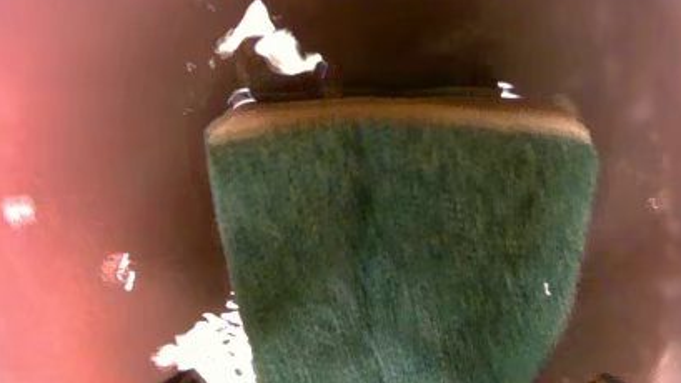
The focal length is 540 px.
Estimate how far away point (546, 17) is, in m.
0.093
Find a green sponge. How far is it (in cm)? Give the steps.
Pixel: (402, 210)
Endpoints: (238, 301), (571, 301)
Span in pixels = 571 − 238 = 333 px
Real span ≈ 5.4 cm
Depth = focal length × real span ÷ span in pixels = 540 × 5.4 ÷ 333 = 8.8 cm
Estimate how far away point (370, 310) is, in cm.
8.6
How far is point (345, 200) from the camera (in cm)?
8.2
